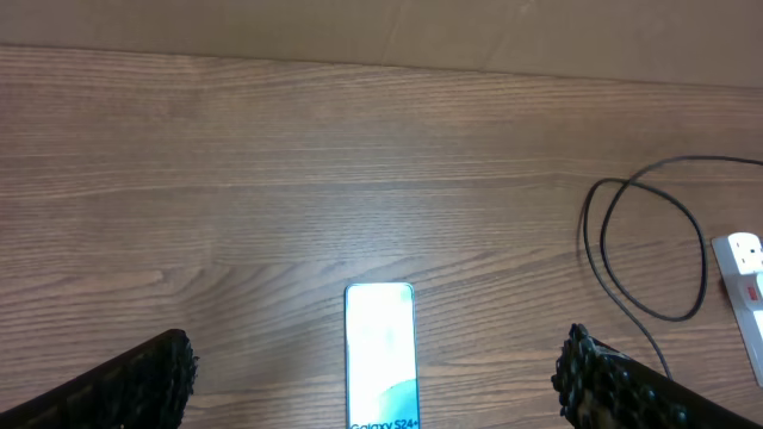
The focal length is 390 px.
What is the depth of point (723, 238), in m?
0.55
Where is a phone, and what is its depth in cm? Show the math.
Pixel: (379, 317)
Edges: (346, 356), (415, 355)
Apparent size = sqrt((415 - 346)^2 + (356 - 355)^2) = 69 px
Actual size ≈ 7.5 cm
Depth = focal length * actual size / apparent size = 390 * 7.5 / 69 = 42.4 cm
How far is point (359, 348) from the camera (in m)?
0.41
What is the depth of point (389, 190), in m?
0.47
